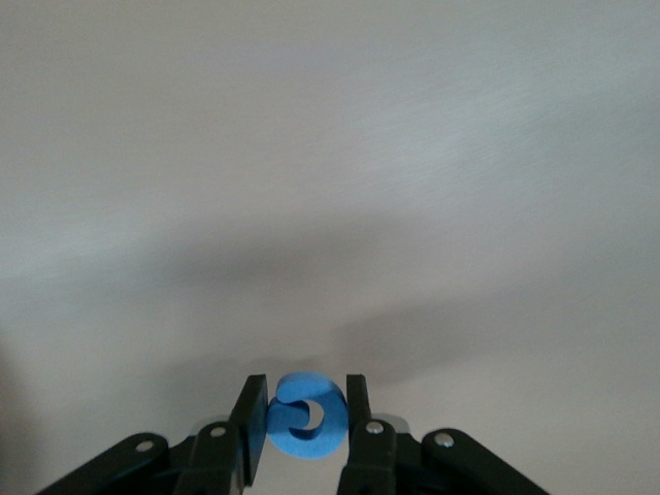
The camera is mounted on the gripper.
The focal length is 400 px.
The actual distance between the spot at (565, 89) and the blue letter at (307, 418) is close to 18.1 cm.
Comparing how far the spot at (240, 187) and the blue letter at (307, 418) are from the camera, the farther is the spot at (240, 187).
The spot at (407, 37) sits 18.1 cm from the camera.
Along the camera's viewing axis, the spot at (202, 129) is 18.9 cm out.
The spot at (392, 24) appears at a camera distance of 18.0 cm.
The depth of the spot at (413, 406) is 19.8 cm.
The scene depth at the spot at (256, 47) is 18.4 cm.
The camera sees the spot at (565, 89) at a depth of 18.0 cm.
